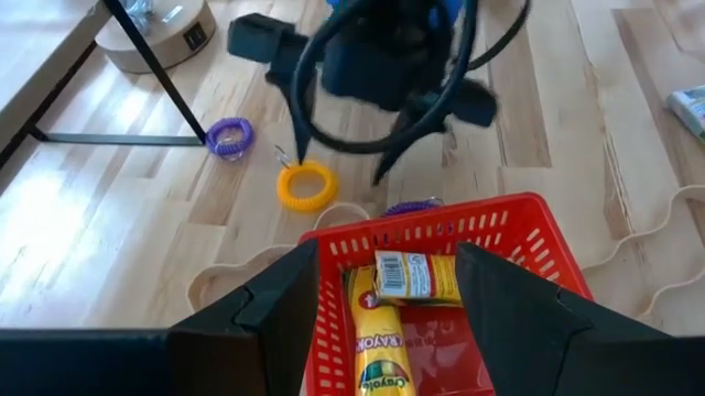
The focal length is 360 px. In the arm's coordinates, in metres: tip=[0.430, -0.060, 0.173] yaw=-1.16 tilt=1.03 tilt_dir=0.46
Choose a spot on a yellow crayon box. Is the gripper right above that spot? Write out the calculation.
Yellow crayon box: at (379, 352)
Where the gripper would land: (389, 360)
Offset right in the picture ≈ -0.005 m
Offset up in the picture ≈ 0.003 m
Picture right, in the arm's axes = (cos(yaw), sin(yaw)) = (cos(-1.16), sin(-1.16)) = (0.399, -0.917)
Picture up, in the arm's axes = (-sin(yaw), cos(yaw)) = (0.917, 0.399)
Move = offset right × picture right + offset up × picture up = -0.005 × (0.399, -0.917) + 0.003 × (0.917, 0.399) = (0.001, 0.006) m
New position = tip + move = (0.430, -0.060) + (0.001, 0.006) = (0.431, -0.054) m
Distance to move = √(0.001² + 0.006²) = 0.006 m
Lined up (within 0.02 m)? 0.006 < 0.02, so yes
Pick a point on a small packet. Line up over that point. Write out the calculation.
Small packet: at (413, 274)
Where the gripper would land: (389, 360)
Offset right in the picture ≈ 0.018 m
Offset up in the picture ≈ 0.048 m
Picture right, in the arm's axes = (cos(yaw), sin(yaw)) = (cos(-1.16), sin(-1.16)) = (0.399, -0.917)
Picture up, in the arm's axes = (-sin(yaw), cos(yaw)) = (0.917, 0.399)
Move = offset right × picture right + offset up × picture up = 0.018 × (0.399, -0.917) + 0.048 × (0.917, 0.399) = (0.051, 0.003) m
New position = tip + move = (0.430, -0.060) + (0.051, 0.003) = (0.481, -0.057) m
Distance to move = √(0.051² + 0.003²) = 0.051 m
Lined up before the move (within 0.02 m)? 0.051 ≥ 0.02, so no
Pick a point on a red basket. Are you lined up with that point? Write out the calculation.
Red basket: at (446, 350)
Where the gripper would land: (389, 360)
Offset right in the picture ≈ 0.037 m
Offset up in the picture ≈ 0.014 m
Picture right, in the arm's axes = (cos(yaw), sin(yaw)) = (cos(-1.16), sin(-1.16)) = (0.399, -0.917)
Picture up, in the arm's axes = (-sin(yaw), cos(yaw)) = (0.917, 0.399)
Move = offset right × picture right + offset up × picture up = 0.037 × (0.399, -0.917) + 0.014 × (0.917, 0.399) = (0.028, -0.028) m
New position = tip + move = (0.430, -0.060) + (0.028, -0.028) = (0.458, -0.088) m
Distance to move = √(0.028² + (-0.028)²) = 0.040 m
Lined up (within 0.02 m)? 0.040 ≥ 0.02, so no
